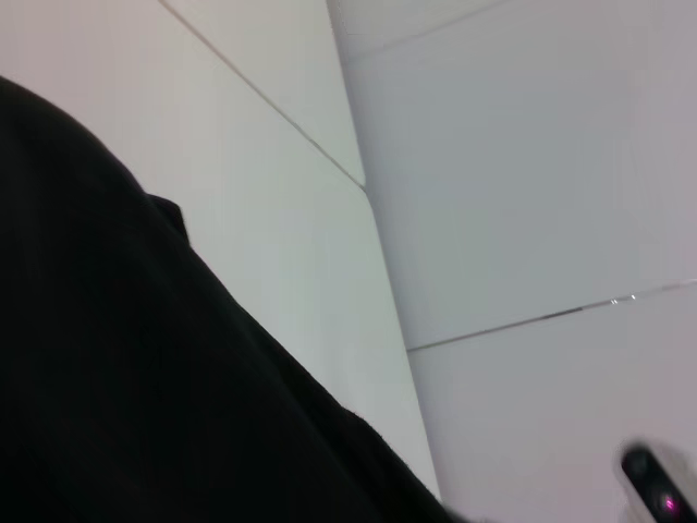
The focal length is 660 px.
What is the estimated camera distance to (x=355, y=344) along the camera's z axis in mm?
558

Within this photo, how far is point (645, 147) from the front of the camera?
0.683m

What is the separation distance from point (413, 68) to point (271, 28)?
24.9 cm

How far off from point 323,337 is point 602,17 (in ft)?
1.579

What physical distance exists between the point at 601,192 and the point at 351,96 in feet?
1.011

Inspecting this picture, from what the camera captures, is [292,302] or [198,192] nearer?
[198,192]

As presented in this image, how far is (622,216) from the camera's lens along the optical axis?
0.684 metres

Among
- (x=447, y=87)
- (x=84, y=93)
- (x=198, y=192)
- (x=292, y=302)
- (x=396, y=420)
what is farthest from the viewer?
(x=447, y=87)

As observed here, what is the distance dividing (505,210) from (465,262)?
0.070m

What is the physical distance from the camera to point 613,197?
689mm

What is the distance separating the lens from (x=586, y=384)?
68.0 cm

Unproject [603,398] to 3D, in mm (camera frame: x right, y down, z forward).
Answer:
(264, 134, 673)

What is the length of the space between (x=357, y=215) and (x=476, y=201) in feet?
0.465

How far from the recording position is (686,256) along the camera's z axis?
660mm

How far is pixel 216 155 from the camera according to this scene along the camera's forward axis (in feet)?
1.307

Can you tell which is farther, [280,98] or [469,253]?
[469,253]

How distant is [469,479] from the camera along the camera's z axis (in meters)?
0.708

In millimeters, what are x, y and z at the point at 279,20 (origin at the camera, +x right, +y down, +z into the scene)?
(-56, -223, 607)

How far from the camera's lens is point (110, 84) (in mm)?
311

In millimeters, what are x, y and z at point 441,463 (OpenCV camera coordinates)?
(108, 214, 718)

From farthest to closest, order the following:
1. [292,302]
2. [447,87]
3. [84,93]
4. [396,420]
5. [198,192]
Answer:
1. [447,87]
2. [396,420]
3. [292,302]
4. [198,192]
5. [84,93]

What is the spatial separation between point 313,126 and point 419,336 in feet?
0.881

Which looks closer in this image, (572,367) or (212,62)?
(212,62)
